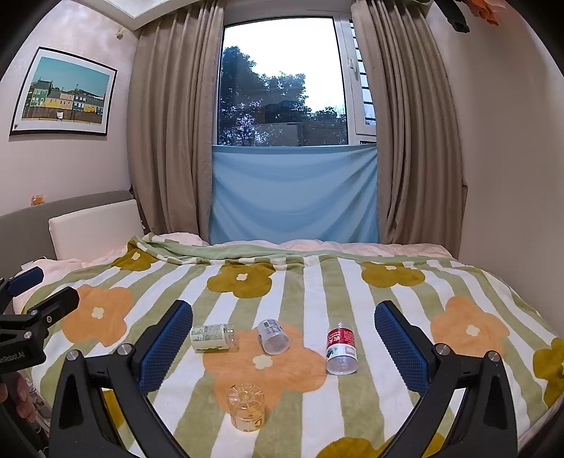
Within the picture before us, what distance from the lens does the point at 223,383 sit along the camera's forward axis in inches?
13.85

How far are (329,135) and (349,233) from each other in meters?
0.639

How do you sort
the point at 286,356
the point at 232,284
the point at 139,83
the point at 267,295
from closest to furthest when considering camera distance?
the point at 286,356 < the point at 267,295 < the point at 232,284 < the point at 139,83

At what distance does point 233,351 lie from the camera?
1.498 feet

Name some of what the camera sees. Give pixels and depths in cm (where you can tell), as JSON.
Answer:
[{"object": "bed", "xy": [441, 282], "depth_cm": 57.2}, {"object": "orange cup", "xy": [246, 410]}, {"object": "soft blanket", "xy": [317, 282], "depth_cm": 73.7}]

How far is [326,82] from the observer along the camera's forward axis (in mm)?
1113

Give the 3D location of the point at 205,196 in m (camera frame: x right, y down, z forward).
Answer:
(-0.456, -0.267, 1.221)

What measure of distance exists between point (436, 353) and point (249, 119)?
4.716ft

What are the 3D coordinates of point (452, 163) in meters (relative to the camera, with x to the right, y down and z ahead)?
(1.032, -0.468, 0.948)

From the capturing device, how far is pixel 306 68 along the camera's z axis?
1090mm

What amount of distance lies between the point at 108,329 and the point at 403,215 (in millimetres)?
1413

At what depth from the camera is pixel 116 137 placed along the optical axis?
0.998 m

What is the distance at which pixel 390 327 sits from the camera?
3.39 inches

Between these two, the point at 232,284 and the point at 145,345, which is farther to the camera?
the point at 232,284

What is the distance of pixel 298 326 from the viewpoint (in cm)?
54.2

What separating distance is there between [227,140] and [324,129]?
61.3 cm

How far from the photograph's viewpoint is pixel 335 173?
49.35 inches

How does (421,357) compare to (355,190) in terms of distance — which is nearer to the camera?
(421,357)
